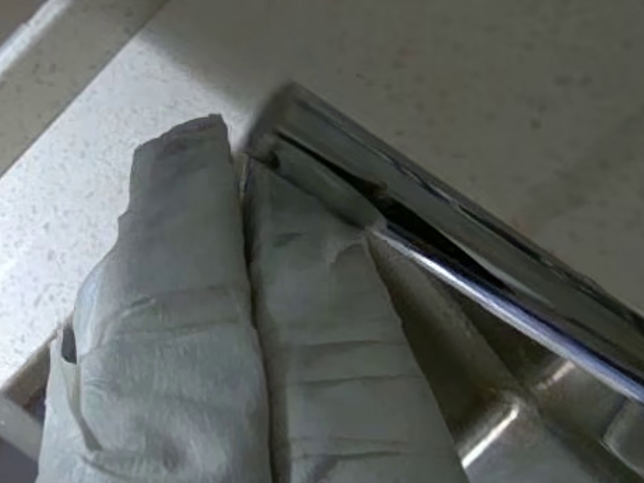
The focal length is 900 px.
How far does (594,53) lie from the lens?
0.963 ft

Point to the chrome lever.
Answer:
(477, 264)

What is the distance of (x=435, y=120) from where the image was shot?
315 mm

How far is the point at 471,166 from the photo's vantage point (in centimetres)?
29.3

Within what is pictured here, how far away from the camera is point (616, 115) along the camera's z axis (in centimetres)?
27.4

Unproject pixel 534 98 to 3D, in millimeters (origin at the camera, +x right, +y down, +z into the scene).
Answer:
(64, -45, 295)

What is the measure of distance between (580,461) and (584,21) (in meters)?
0.23

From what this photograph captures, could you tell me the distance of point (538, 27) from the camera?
0.31 metres

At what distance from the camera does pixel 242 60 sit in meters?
0.41

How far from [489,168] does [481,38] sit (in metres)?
0.06

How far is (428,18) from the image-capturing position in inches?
13.83

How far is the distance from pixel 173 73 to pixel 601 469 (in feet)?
0.89

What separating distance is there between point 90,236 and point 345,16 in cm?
14.8

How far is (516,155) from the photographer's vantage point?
0.936ft

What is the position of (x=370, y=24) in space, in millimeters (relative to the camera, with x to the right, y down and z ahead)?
(18, -88, 371)
